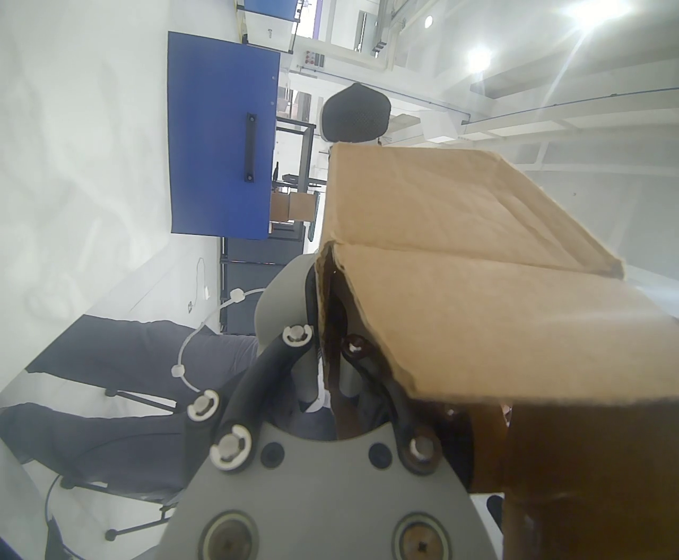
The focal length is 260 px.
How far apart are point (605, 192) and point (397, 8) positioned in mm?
5012

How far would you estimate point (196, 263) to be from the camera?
3.139 m

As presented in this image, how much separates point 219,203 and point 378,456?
1.973 feet

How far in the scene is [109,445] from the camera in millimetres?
529

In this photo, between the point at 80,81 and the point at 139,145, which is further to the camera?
the point at 139,145

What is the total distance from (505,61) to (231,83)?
5874 mm

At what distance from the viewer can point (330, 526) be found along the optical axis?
0.048 metres

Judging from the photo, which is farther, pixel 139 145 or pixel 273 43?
pixel 273 43

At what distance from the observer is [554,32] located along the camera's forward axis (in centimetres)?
322.4

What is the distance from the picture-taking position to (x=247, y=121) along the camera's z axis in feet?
1.725

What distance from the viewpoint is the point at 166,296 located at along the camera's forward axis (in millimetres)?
2245

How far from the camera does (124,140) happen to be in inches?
11.75

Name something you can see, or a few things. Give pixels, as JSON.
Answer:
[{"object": "carton", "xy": [477, 297]}]

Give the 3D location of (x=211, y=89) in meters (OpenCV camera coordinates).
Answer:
(-0.237, -0.379, 0.487)

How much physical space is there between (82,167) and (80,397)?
1399mm

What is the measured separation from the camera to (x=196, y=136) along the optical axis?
49.7cm

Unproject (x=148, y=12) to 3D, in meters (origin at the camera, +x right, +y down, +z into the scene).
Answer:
(-0.248, -0.365, 0.306)
